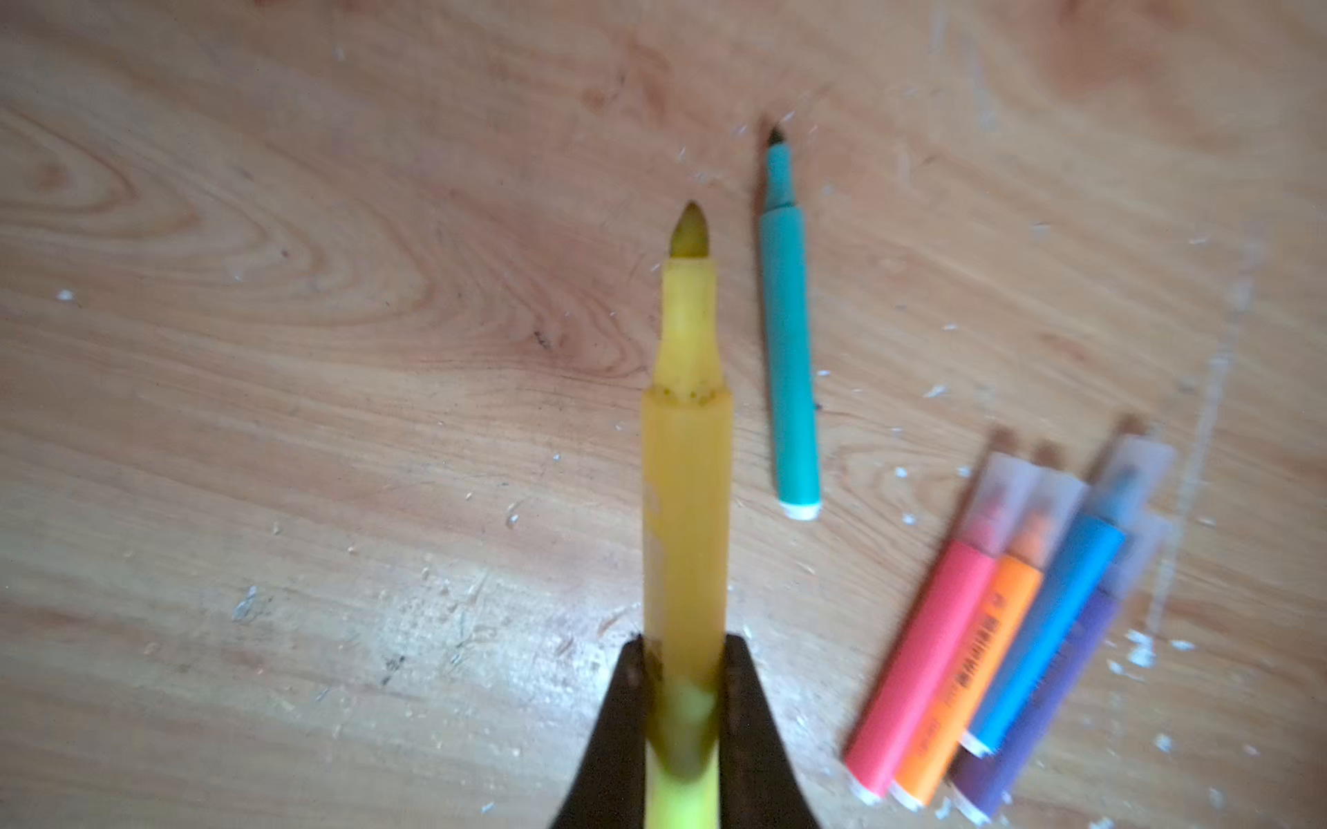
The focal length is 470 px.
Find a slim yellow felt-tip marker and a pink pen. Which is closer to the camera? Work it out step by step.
Slim yellow felt-tip marker: at (684, 666), depth ≈ 7.9 cm
Pink pen: at (933, 637), depth ≈ 17.5 cm
Compare the depths: 7.9 < 17.5
Closer to the camera: slim yellow felt-tip marker
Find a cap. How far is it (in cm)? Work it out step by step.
Location: (1131, 562)
Opposite edges: (1111, 595), (1160, 516)
Span in pixels = √((1160 - 1111)² + (595 - 516)²) = 93 px
Physical span ≈ 3.6 cm
Distance from the camera = focal length · physical span / span in pixels = 470 · 3.6 / 93 = 18.2 cm
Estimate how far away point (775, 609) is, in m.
0.176
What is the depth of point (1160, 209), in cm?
18.7
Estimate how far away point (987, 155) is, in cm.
17.4
